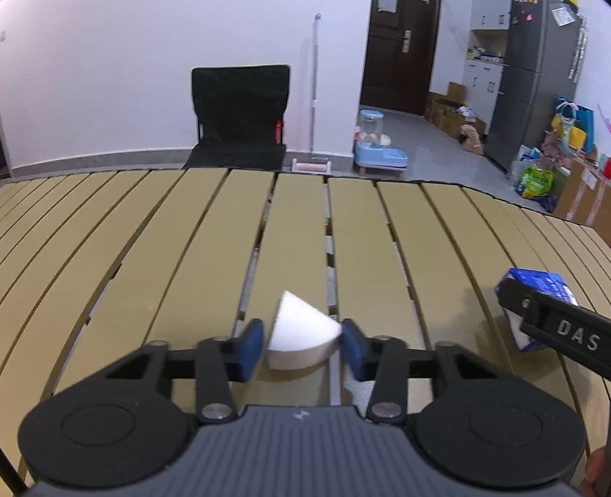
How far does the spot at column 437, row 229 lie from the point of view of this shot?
279 mm
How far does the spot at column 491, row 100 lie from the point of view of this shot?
2421 mm
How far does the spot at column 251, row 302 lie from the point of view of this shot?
191 mm
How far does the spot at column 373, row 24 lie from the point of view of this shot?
2715 mm
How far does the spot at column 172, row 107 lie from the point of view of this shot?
1354 mm
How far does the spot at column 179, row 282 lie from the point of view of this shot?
199 mm
